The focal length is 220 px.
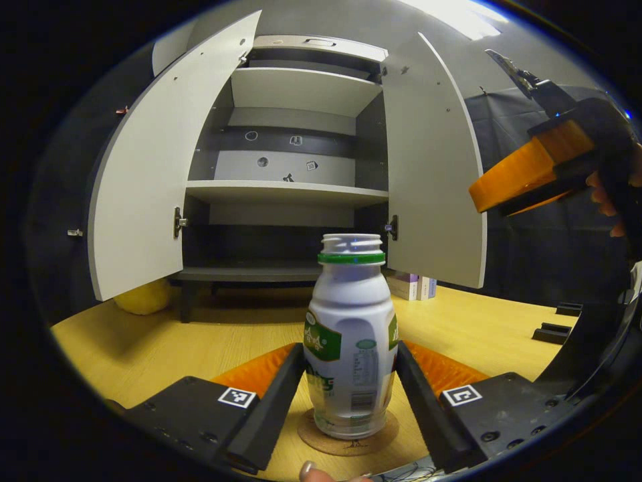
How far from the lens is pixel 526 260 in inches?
25.29

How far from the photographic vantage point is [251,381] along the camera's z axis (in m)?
0.083

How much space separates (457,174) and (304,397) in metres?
0.438

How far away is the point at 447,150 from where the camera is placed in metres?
0.299

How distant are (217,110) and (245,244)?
1.606 feet

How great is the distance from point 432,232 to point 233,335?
1.503 ft

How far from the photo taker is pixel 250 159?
672 millimetres

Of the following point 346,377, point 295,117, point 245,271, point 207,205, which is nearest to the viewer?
point 346,377

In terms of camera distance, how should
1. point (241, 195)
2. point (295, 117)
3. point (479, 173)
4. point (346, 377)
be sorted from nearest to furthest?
1. point (346, 377)
2. point (479, 173)
3. point (241, 195)
4. point (295, 117)

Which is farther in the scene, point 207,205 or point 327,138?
point 327,138

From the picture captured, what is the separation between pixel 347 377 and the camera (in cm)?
9.8

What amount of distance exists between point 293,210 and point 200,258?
0.339 m

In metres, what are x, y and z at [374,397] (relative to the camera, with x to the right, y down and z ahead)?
(0.030, 0.114, 0.099)

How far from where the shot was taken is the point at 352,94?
1.901ft

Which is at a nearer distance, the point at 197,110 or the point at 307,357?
the point at 307,357

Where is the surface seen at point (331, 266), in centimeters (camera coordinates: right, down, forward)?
(0.5, 1.5, 11.2)

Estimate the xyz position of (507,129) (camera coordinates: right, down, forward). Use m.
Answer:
(0.980, -0.715, 0.662)

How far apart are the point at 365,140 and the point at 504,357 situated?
0.784m

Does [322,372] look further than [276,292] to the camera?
No

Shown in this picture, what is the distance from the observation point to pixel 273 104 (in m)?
0.648

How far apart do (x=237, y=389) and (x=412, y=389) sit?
0.284 feet

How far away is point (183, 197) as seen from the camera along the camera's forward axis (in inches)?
14.87

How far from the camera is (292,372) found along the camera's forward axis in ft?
0.339
